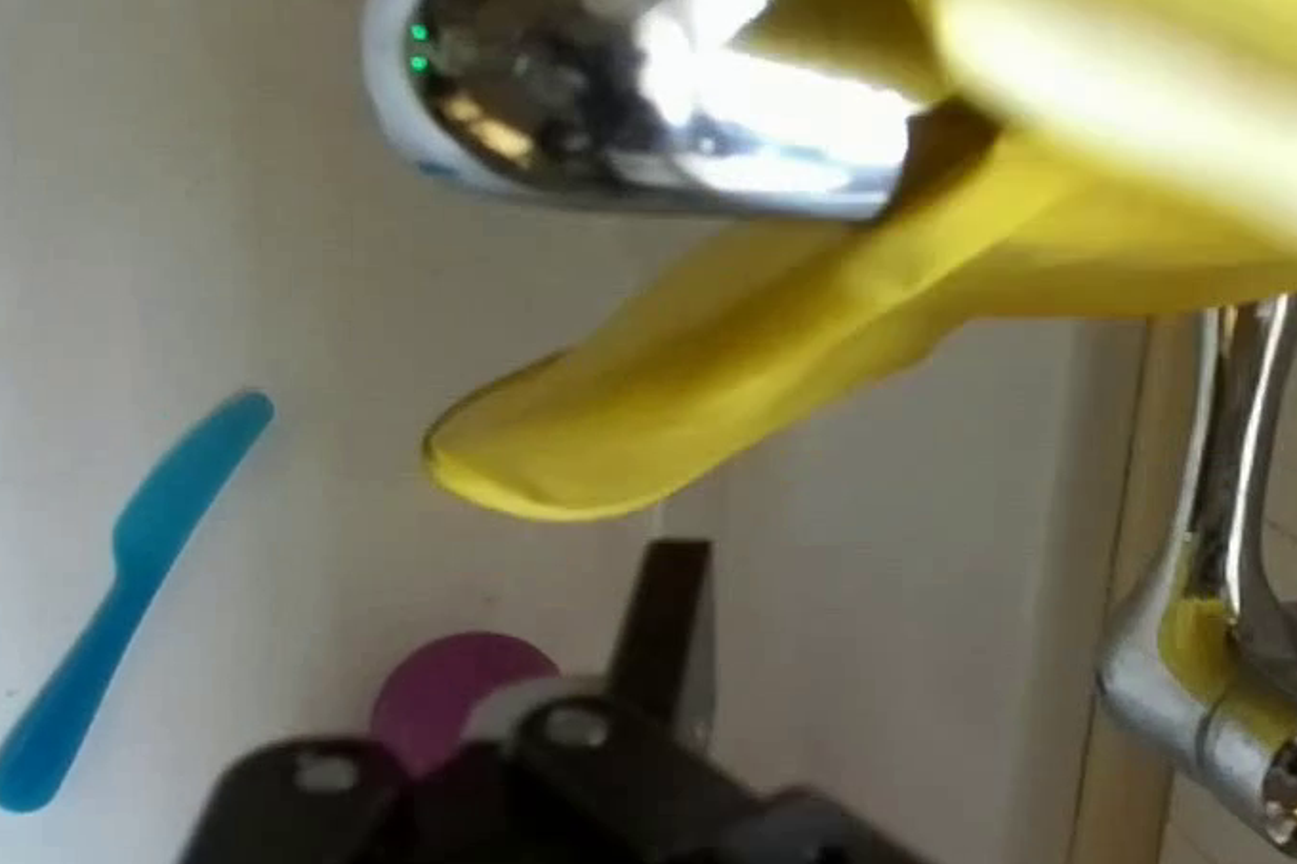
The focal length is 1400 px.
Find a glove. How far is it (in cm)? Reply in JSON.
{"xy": [1212, 109], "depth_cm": 13.2}
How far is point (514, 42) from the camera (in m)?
0.135
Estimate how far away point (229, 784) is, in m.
0.108
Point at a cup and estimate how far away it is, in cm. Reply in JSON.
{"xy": [443, 691], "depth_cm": 51.1}
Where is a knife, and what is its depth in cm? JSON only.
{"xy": [140, 567], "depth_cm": 49.5}
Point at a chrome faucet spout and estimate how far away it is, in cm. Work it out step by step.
Location: (660, 75)
Edges: (360, 32), (917, 114)
Size in pixels = sqrt((917 - 360)^2 + (114 - 32)^2) = 563 px
True size ≈ 5.6 cm
Depth = focal length * true size / size in pixels = 1400 * 5.6 / 563 = 13.9 cm
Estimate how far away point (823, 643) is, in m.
0.547
